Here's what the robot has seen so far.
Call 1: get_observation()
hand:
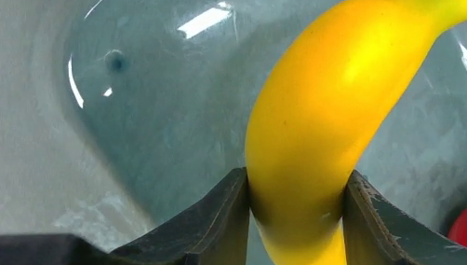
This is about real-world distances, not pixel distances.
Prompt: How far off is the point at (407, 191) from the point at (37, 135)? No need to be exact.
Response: Approx. 186 mm

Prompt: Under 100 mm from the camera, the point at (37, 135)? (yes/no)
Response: No

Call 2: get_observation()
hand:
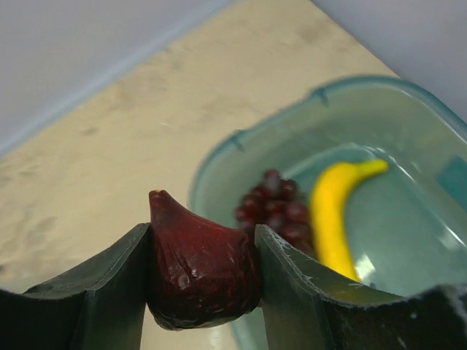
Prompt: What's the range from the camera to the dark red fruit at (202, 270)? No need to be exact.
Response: Approx. 109 mm

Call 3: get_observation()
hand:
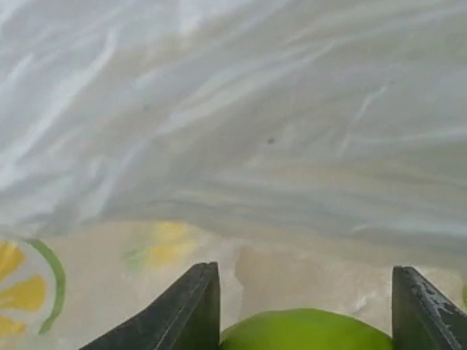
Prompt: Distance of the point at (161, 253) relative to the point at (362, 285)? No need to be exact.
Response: Approx. 103 mm

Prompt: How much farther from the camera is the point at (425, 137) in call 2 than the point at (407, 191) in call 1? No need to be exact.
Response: 88 mm

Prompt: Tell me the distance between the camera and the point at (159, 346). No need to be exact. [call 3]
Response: Approx. 93 mm

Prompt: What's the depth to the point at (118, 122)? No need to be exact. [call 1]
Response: Approx. 183 mm

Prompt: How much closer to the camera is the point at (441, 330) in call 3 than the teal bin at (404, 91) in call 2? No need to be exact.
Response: 207 mm

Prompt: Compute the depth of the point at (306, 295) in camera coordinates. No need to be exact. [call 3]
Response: Approx. 281 mm

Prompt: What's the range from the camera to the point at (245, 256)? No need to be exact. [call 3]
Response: Approx. 300 mm

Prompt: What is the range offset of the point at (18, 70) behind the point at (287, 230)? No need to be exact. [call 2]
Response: Approx. 179 mm

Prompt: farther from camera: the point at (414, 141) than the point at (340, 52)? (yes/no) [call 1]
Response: Yes

